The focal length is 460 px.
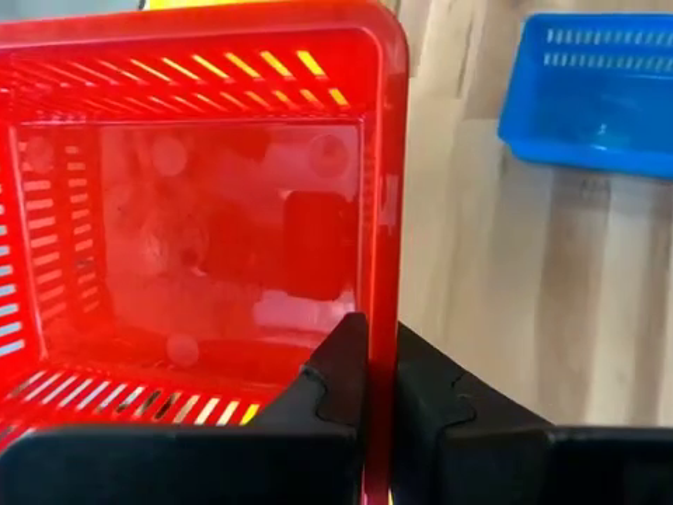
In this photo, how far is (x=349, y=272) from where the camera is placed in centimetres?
17.4

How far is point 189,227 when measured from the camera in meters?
0.188

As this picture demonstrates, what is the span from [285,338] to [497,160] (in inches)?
11.92

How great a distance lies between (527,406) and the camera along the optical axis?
0.351m

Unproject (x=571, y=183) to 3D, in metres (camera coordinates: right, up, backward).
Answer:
(0.198, 0.059, -0.383)

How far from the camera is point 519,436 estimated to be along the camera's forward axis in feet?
0.133

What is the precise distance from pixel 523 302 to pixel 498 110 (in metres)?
0.180

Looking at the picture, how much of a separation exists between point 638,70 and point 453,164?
0.168 m

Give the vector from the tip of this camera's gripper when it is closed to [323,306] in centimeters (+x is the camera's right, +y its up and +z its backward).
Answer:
(-1.5, -0.1, -6.9)

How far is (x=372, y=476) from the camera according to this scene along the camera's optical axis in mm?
82

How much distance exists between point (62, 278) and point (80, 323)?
0.022 metres

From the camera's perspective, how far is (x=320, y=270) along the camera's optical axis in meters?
0.177

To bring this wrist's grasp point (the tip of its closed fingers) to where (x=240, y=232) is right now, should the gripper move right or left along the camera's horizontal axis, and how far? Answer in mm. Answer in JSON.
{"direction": "left", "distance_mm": 48}

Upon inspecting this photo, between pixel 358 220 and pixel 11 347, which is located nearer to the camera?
pixel 358 220

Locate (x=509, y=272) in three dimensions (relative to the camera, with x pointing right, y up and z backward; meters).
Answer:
(0.145, -0.017, -0.381)

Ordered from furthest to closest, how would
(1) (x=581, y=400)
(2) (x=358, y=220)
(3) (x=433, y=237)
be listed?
(3) (x=433, y=237) > (1) (x=581, y=400) > (2) (x=358, y=220)

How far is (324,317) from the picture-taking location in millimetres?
180

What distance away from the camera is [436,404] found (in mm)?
64

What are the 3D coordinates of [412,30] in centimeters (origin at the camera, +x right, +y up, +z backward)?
(8.0, 23.4, -47.7)

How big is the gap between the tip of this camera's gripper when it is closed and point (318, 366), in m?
0.036

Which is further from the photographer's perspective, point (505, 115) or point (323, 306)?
point (505, 115)

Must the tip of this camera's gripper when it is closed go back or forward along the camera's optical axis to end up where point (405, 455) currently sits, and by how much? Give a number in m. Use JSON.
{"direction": "back", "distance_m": 0.034}

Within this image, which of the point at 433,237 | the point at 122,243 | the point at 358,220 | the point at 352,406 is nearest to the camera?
the point at 352,406

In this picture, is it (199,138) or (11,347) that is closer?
(199,138)

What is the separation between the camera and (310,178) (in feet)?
0.563

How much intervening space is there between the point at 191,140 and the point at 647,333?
34.5cm
